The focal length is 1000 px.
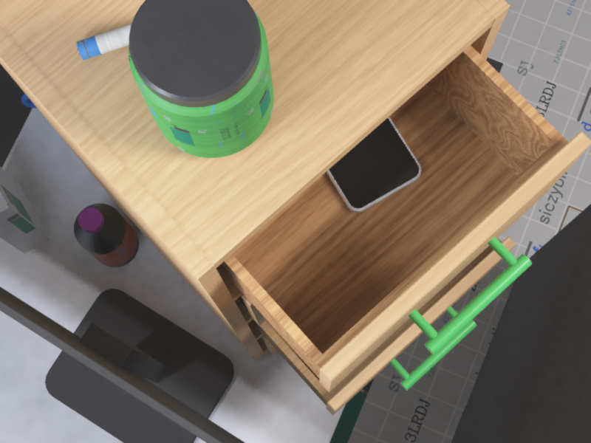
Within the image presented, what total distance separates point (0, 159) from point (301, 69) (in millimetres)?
1348

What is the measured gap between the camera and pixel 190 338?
1372 mm

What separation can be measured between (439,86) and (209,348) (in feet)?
2.029

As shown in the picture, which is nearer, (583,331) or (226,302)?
(226,302)

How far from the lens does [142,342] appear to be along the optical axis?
137.2 cm

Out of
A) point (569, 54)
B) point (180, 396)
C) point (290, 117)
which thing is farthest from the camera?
point (569, 54)

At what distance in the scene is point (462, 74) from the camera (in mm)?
820

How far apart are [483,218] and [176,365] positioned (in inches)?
27.93

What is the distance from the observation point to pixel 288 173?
718 millimetres

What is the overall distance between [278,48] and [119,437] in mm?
769

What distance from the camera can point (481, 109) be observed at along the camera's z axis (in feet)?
2.756

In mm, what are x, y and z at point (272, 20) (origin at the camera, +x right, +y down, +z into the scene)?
(-17, -149, 744)

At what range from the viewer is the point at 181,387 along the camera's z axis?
53.45 inches

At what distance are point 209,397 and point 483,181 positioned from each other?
61.2cm

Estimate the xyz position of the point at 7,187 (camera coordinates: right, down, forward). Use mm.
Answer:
(-375, -45, 1305)

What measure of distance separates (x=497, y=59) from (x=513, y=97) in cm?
141.8

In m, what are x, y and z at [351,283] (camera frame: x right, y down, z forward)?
(0.048, 0.053, 0.866)

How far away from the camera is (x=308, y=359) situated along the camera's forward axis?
0.783 m

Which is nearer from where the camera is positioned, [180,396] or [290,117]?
[290,117]

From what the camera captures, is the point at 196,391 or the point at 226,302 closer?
the point at 226,302

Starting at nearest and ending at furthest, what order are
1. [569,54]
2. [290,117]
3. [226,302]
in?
1. [290,117]
2. [226,302]
3. [569,54]

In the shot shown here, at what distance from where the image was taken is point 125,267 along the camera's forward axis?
1405 millimetres

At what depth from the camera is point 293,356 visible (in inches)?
42.10
